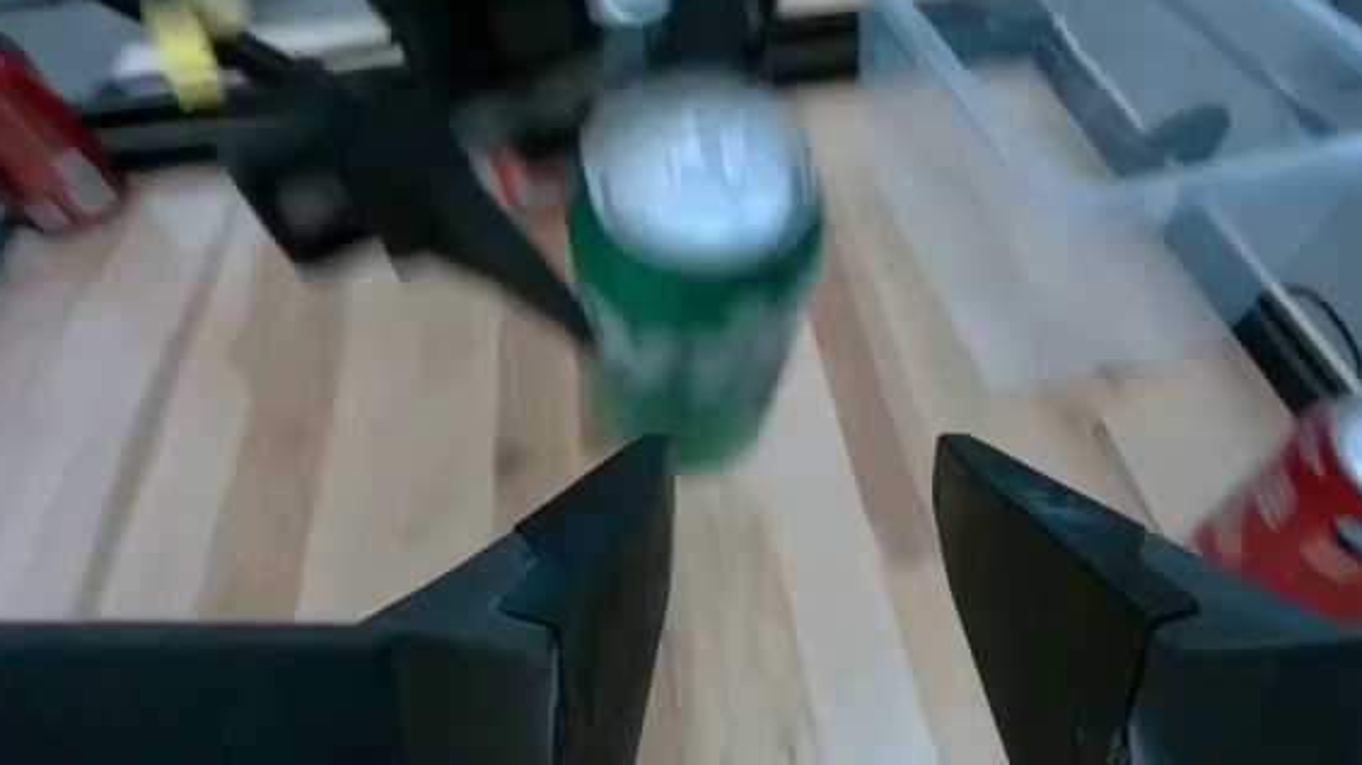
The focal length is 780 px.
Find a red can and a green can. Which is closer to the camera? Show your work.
Red can: pixel (25, 146), depth ≈ 46.5 cm
Green can: pixel (696, 211), depth ≈ 18.0 cm
Comparison: 18.0 < 46.5
Closer: green can
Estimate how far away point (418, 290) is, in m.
0.468
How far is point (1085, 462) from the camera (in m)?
0.378
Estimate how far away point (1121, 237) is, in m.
0.324
